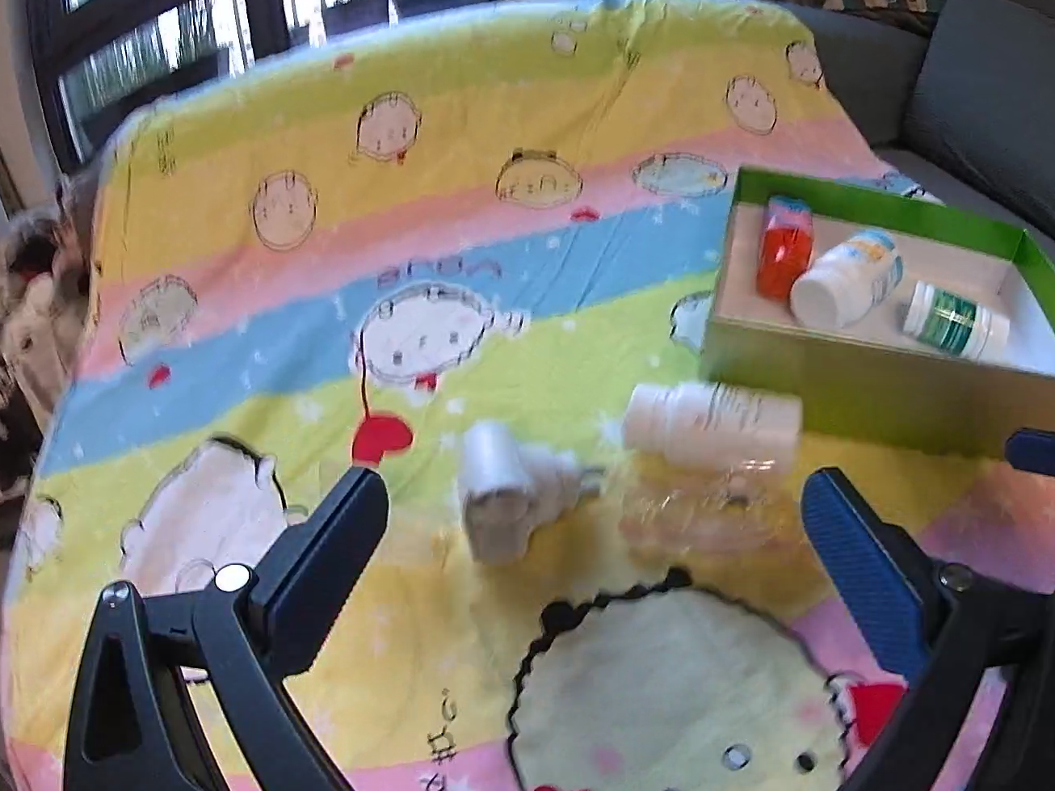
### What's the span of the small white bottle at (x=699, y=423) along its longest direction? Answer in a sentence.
I make the small white bottle at (x=699, y=423) about 0.085 m.

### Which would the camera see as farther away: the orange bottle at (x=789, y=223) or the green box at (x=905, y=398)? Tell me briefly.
The orange bottle.

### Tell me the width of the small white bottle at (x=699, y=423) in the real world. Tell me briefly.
roughly 0.041 m

